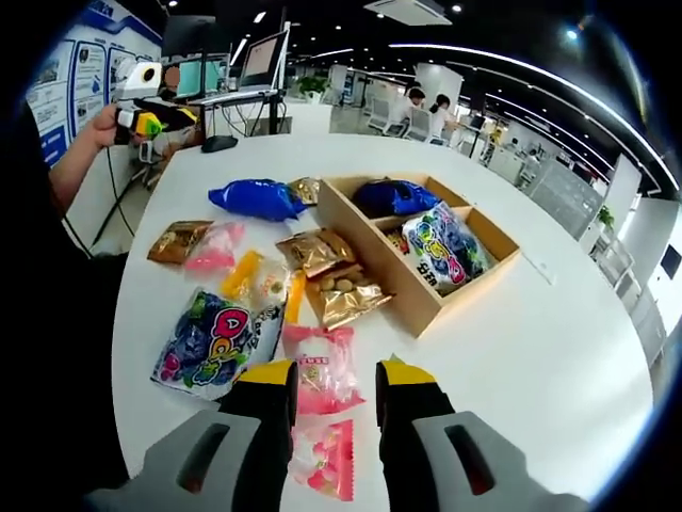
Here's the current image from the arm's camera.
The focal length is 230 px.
the QQ candy bag at 213,341 or the blue Oreo packet at 259,197 farther away: blue Oreo packet
the wooden divided box at 426,309 or the pink marshmallow packet at 320,368 farther away: wooden divided box
point 146,297 or point 405,386 farther away: point 146,297
point 518,332 or point 500,388 farther away: point 518,332
point 254,189 or point 301,399 farther away: point 254,189
point 317,277 camera range (cm): 19.1
point 301,399 / the pink marshmallow packet at 320,368 distance (cm): 2.3
